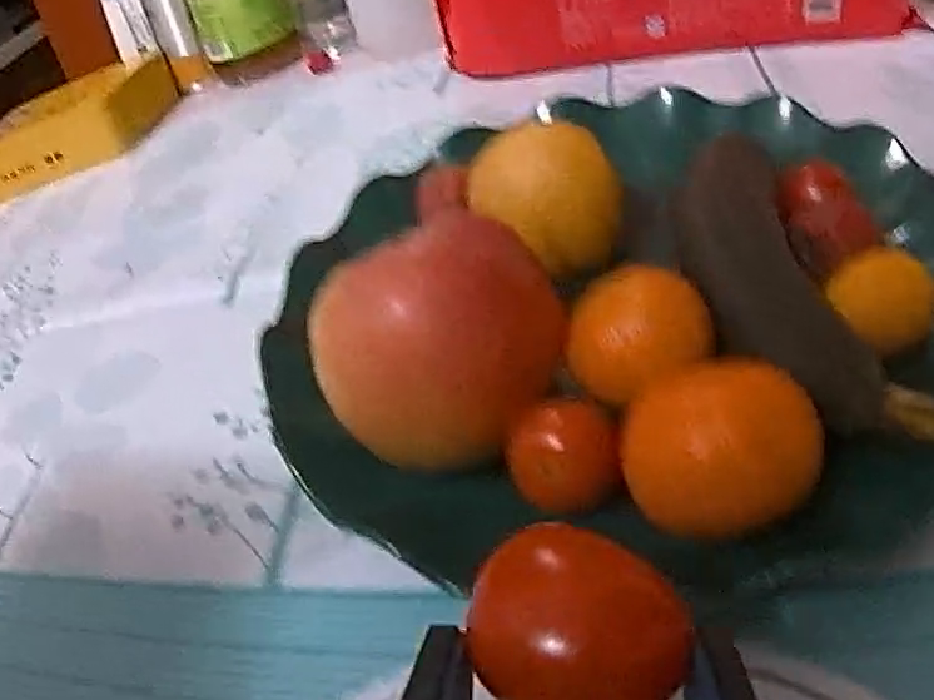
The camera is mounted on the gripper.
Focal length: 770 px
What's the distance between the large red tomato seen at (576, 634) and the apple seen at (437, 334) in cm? about 9.1 cm
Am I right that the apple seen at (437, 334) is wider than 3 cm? yep
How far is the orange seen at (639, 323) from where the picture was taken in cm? about 18.9 cm
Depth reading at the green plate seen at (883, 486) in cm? about 17.2 cm
